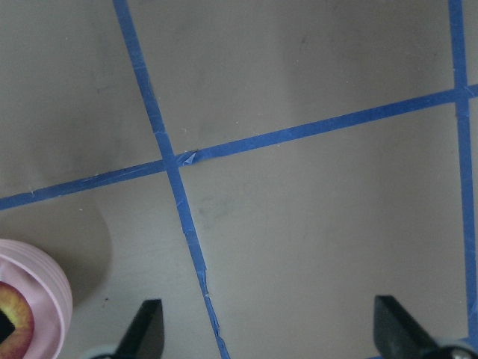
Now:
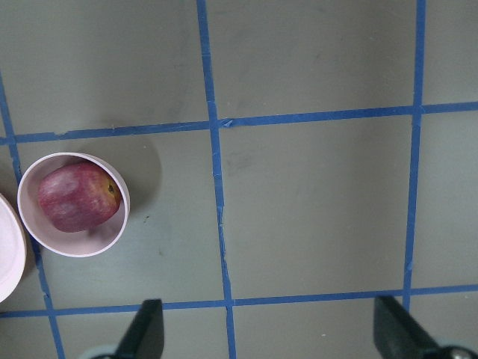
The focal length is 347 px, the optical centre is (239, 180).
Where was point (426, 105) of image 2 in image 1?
[473, 85]
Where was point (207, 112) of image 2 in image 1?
[157, 148]
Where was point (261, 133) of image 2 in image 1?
[240, 164]
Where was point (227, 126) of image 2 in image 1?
[190, 163]
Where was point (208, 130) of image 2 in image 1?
[164, 172]
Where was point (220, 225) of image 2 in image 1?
[207, 295]
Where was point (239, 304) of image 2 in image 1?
out of view
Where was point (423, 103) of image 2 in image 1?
[469, 83]
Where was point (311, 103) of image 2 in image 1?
[305, 110]
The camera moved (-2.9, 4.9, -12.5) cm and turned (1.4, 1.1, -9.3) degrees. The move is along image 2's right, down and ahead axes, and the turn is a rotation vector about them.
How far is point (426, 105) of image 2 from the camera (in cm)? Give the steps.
In image 1: (473, 85)
Lens distortion: small
Corrected for the turn = (473, 85) rotated by (-1.4, -1.1, 9.3) degrees = (474, 133)
Disparity in x = 474 − 426 = 48 px
Pixels from centre = 474 − 239 = 235 px
Depth = (focal length × move right − pixels from centre × move ahead) / disparity = (347 × (-2.9) − 235 × (-12.5)) / 48 = (-1006.3 − (-2937.5)) / 48 = 1931.2 / 48 = 40.2 cm
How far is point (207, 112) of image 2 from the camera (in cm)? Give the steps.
In image 1: (157, 148)
Lens distortion: small
Corrected for the turn = (157, 148) rotated by (-1.4, -1.1, 9.3) degrees = (156, 143)
Disparity in x = 156 − 207 = -51 px
Pixels from centre = 156 − 239 = -83 px
Depth = (focal length × move right − pixels from centre × move ahead) / disparity = (347 × (-2.9) − (-83) × (-12.5)) / (-51) = (-1006.3 − 1037.5) / (-51) = -2043.8 / (-51) = 40.1 cm
